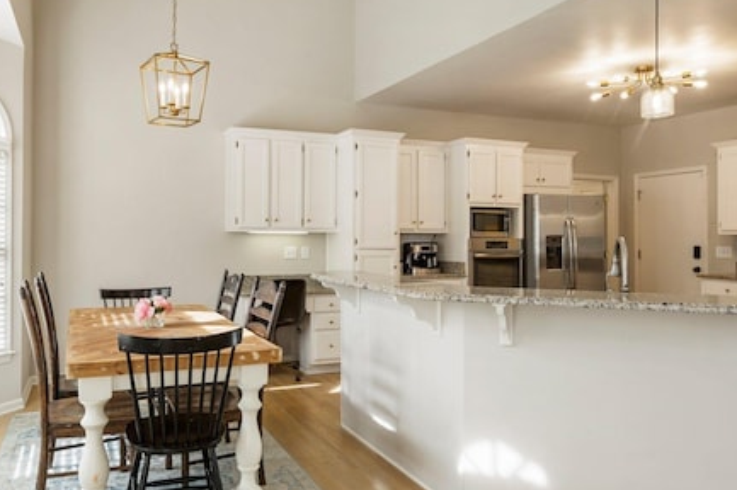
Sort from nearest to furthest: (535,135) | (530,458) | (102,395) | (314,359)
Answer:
(102,395) → (530,458) → (314,359) → (535,135)

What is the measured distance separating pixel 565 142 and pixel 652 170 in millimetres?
1076

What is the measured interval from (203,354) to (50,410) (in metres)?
0.91

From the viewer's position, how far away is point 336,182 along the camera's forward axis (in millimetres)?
5705

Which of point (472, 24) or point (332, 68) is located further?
point (332, 68)

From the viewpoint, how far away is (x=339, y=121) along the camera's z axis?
19.8 ft

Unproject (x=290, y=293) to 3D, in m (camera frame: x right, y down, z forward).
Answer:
(-0.72, 0.44, 5.14)

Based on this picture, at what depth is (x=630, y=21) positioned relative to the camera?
396cm

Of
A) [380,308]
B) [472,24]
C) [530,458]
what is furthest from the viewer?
[472,24]

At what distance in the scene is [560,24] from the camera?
12.8 feet

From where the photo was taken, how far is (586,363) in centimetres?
265

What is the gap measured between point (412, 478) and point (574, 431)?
3.12ft

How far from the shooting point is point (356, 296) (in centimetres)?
375

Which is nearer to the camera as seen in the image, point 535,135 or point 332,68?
point 332,68

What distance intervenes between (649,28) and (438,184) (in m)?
2.53

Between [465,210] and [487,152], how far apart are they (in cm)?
66

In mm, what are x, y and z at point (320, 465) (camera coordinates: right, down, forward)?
(-285, 1277, 3317)

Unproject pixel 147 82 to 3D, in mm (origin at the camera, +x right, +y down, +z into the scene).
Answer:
(-2069, -1519, 5085)

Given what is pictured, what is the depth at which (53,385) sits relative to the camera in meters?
2.89

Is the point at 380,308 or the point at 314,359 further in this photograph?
the point at 314,359

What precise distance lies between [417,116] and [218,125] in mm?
2298

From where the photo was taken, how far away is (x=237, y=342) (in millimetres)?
2378

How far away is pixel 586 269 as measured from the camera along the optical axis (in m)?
6.27
